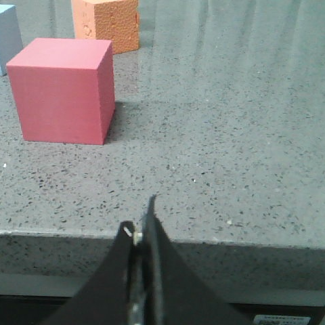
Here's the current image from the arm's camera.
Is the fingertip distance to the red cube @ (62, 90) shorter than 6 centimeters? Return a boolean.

false

